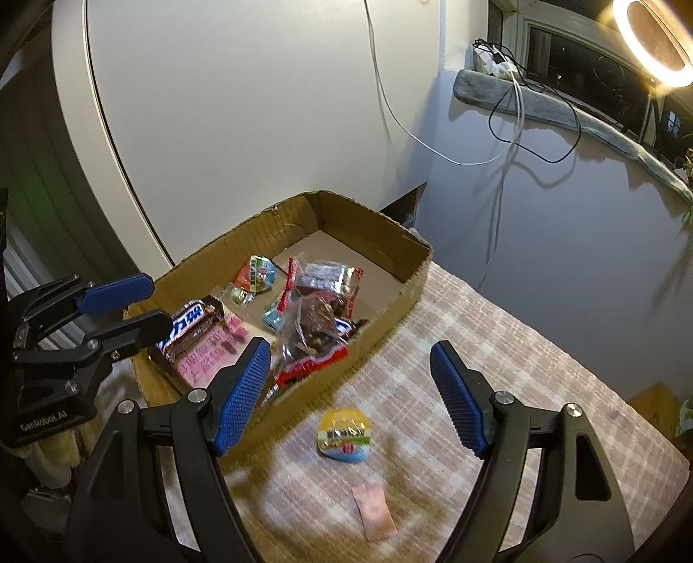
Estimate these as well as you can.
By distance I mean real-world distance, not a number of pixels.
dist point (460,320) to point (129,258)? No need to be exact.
0.37 m.
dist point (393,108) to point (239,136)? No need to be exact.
0.31 m.
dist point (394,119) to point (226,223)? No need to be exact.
0.37 m.
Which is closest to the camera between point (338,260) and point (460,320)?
Point (460,320).
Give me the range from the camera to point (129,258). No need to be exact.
0.24 m.
